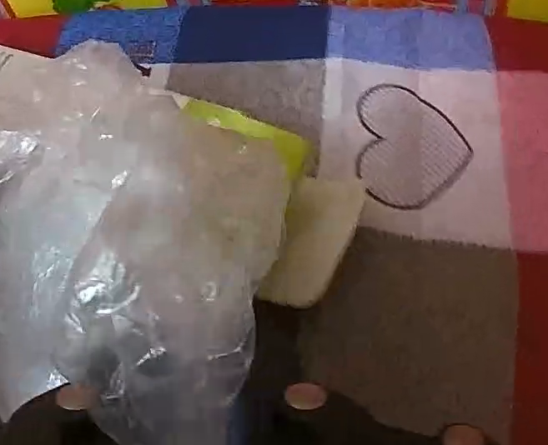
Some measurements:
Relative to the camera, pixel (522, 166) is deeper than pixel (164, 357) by 7.8 cm.
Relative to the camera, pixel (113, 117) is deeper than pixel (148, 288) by 2.4 cm.
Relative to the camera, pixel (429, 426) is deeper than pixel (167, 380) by 4.5 cm.
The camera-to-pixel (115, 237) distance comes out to 10.9 cm.
